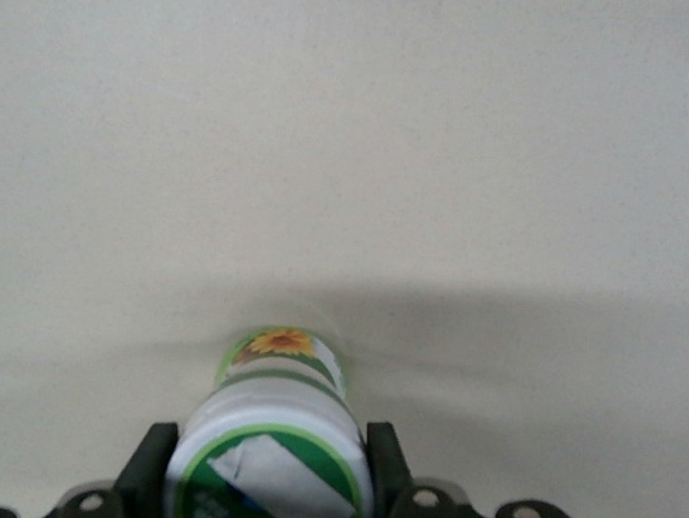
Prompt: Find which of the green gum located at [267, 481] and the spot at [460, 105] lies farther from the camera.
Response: The spot at [460, 105]

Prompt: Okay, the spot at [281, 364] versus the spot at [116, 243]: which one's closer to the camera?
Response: The spot at [281, 364]

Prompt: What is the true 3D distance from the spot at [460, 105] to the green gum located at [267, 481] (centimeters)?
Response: Around 15.1 cm

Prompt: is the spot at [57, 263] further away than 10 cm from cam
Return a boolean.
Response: True

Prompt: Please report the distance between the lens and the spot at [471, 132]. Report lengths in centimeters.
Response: Around 21.2 cm

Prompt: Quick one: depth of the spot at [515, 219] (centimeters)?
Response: Around 21.7 cm

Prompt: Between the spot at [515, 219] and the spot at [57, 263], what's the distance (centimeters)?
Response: Around 18.0 cm

